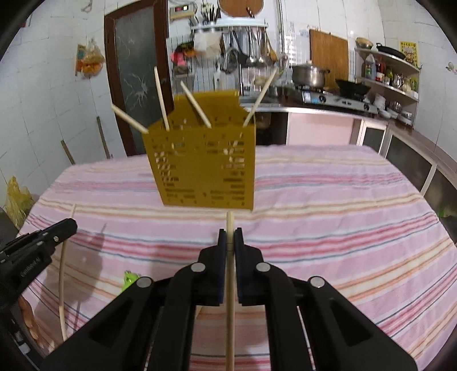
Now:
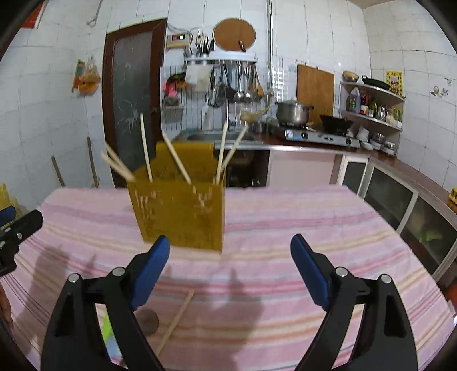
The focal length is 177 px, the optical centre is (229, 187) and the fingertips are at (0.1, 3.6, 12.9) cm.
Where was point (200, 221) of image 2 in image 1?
[228, 174]
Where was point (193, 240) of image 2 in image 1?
[220, 197]
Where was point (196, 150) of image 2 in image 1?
[219, 98]
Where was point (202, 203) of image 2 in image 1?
[230, 152]
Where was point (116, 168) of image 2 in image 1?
[128, 120]
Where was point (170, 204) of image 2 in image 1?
[193, 156]
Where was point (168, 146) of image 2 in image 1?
[187, 95]
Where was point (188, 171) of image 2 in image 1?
[211, 122]
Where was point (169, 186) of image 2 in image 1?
[191, 134]
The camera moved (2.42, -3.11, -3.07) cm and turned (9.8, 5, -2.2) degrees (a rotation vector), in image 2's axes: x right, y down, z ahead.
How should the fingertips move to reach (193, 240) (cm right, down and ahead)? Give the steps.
In image 1: (220, 197)
Lens distortion: too large to triangulate
Estimated depth ≈ 28.0 cm
Right of the camera ≈ -6.0 cm
Down from the camera ≈ 8.9 cm
Offset = (right, down, depth) - fingertips = (-6.0, 8.9, 28.0) - (0.1, 3.6, 12.9) = (-6.1, 5.3, 15.1) cm
Between the fingers? no
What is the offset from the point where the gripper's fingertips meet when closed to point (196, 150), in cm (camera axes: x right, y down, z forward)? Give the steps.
In image 1: (219, 98)
Lens distortion: too large to triangulate
Estimated depth ≈ 29.2 cm
Right of the camera ≈ -5.6 cm
Down from the camera ≈ -6.2 cm
Offset = (right, down, depth) - fingertips = (-5.6, -6.2, 29.2) - (0.1, 3.6, 12.9) = (-5.7, -9.8, 16.3) cm
Between the fingers? no
